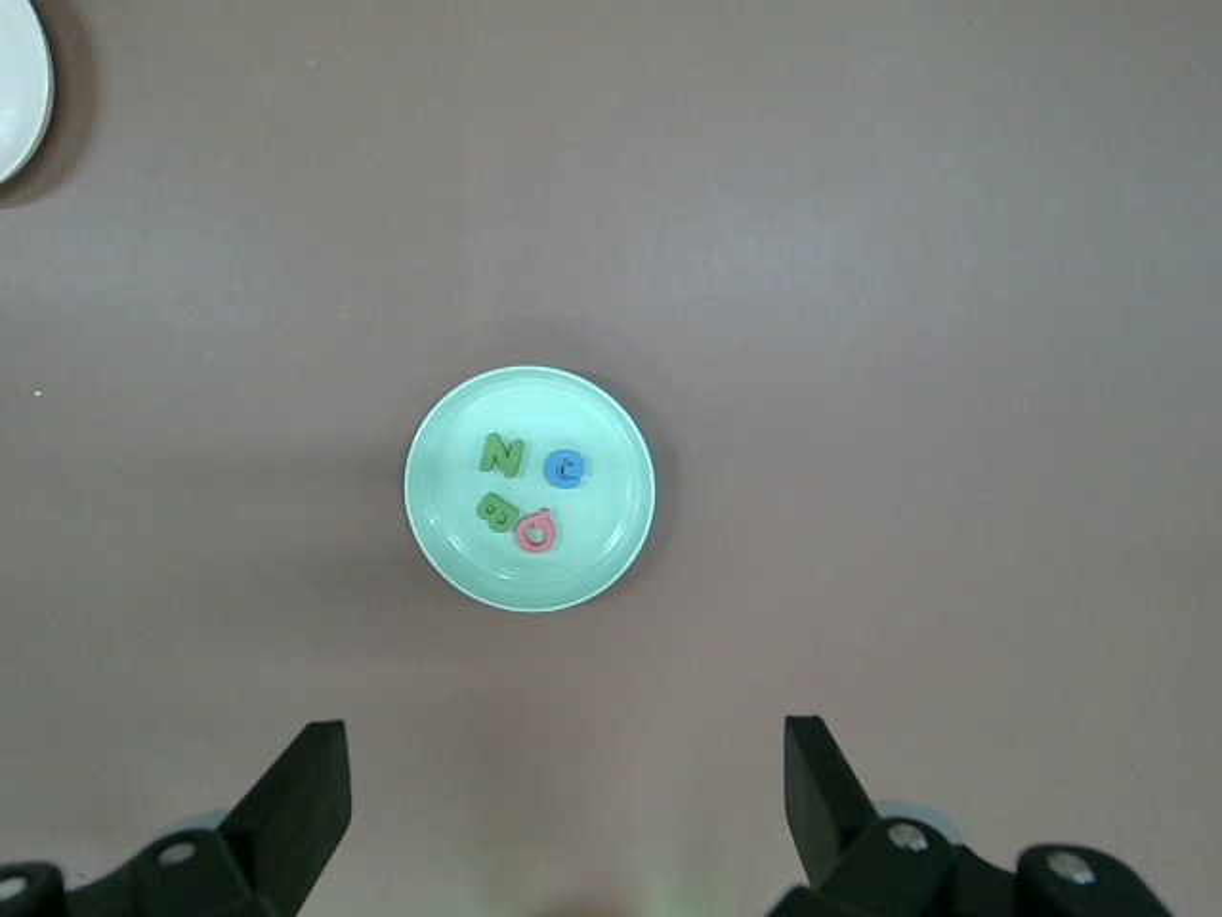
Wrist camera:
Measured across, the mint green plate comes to 19.6 cm.
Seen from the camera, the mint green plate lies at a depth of 61.1 cm.
